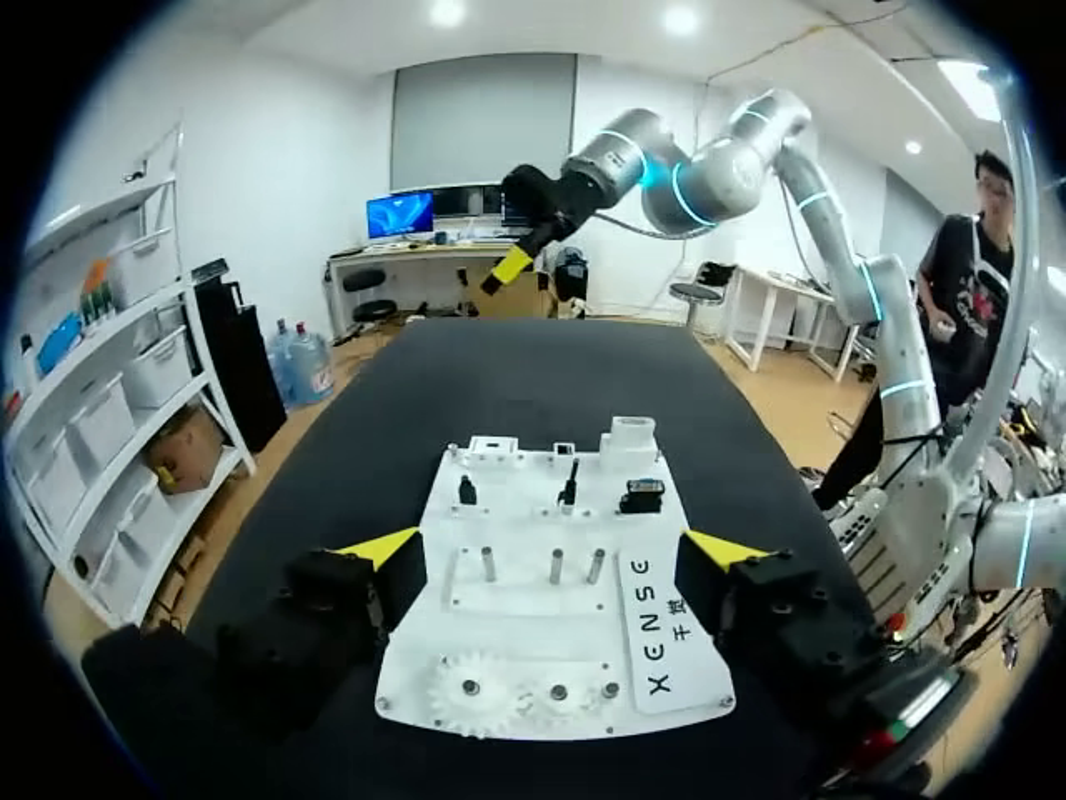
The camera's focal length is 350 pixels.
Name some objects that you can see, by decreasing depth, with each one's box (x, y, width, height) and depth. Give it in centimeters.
- computer monitor: [366, 192, 67, 48]; 253.7 cm
- white desk: [328, 240, 185, 97]; 222.1 cm
- black stool: [341, 268, 57, 82]; 198.6 cm
- white desk: [725, 267, 134, 116]; 183.0 cm
- black connector: [458, 475, 18, 30]; 30.2 cm
- white assembly board: [376, 417, 359, 323]; 23.4 cm

